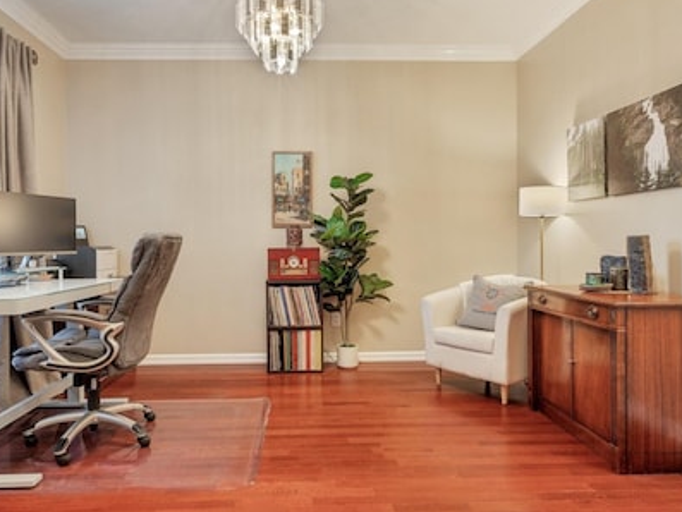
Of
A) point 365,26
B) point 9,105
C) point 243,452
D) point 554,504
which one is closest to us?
point 554,504

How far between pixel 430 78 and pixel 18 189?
3.34 m

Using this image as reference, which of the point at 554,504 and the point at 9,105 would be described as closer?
the point at 554,504

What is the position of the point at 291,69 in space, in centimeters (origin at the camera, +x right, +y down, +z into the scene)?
(-27, -99, 280)

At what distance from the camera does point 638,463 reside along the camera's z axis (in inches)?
97.3

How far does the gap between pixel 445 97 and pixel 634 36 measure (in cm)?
178

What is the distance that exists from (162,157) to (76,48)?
3.74 feet

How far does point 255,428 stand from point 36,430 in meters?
1.14

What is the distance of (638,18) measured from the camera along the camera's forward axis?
301 centimetres

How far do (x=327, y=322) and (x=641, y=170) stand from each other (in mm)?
2604

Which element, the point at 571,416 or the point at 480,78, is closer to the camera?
the point at 571,416

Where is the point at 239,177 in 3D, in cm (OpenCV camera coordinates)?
(-88, -67, 452)

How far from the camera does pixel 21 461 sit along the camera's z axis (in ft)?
8.17

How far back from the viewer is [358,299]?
14.8 feet

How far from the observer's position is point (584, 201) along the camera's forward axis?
361 cm

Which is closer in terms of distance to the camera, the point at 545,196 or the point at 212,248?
the point at 545,196

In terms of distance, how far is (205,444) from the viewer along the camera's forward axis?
2.74 m

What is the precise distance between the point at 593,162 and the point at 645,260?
875 mm

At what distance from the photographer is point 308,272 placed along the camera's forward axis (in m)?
4.34

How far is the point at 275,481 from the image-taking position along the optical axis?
7.62ft

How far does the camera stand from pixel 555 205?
3791mm

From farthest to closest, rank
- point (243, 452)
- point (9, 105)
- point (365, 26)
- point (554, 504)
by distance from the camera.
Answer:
point (365, 26) > point (9, 105) > point (243, 452) > point (554, 504)

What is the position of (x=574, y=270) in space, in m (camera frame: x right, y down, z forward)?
(1.57, 0.09, 3.75)
